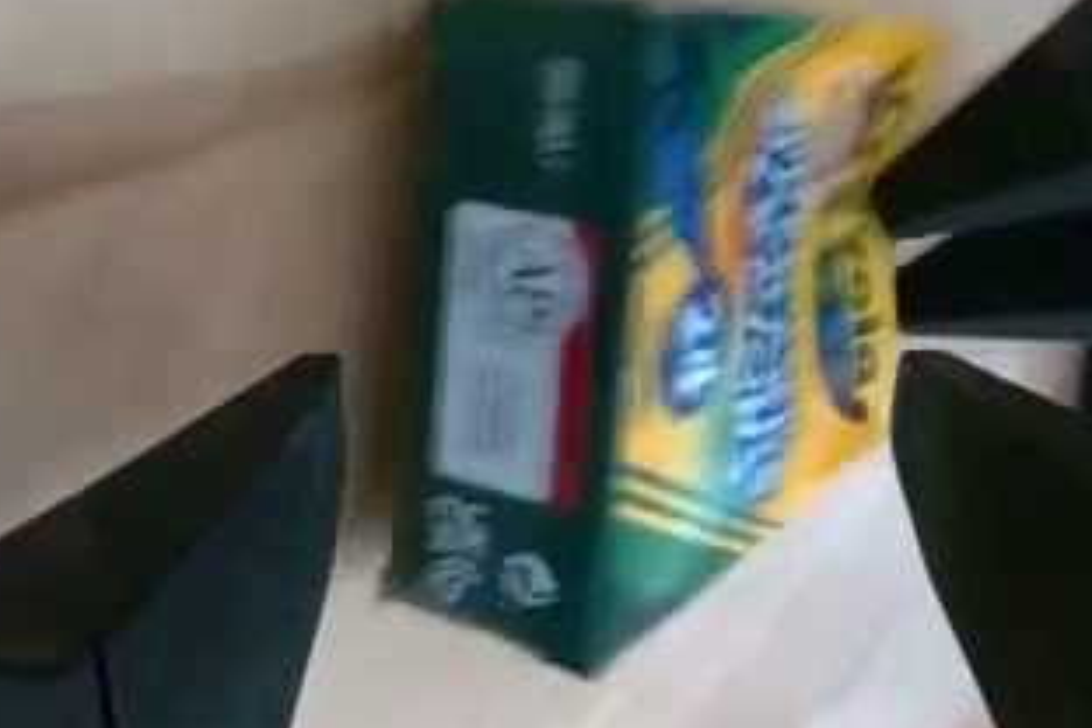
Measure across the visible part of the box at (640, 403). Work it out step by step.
Actual span ≈ 7.0 cm
Endpoints: (614, 652), (683, 12)
Span in pixels = sqrt((683 - 614)^2 + (652 - 12)^2) = 644 px
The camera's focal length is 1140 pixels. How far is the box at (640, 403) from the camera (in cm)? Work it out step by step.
Distance from the camera = focal length * actual span / span in pixels = 1140 * 7.0 / 644 = 12.4 cm
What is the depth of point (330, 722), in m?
0.137
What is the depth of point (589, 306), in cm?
12.0
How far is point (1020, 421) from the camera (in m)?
0.088
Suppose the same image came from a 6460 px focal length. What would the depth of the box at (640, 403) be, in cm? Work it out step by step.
Distance from the camera = focal length * actual span / span in pixels = 6460 * 7.0 / 644 = 70.2 cm
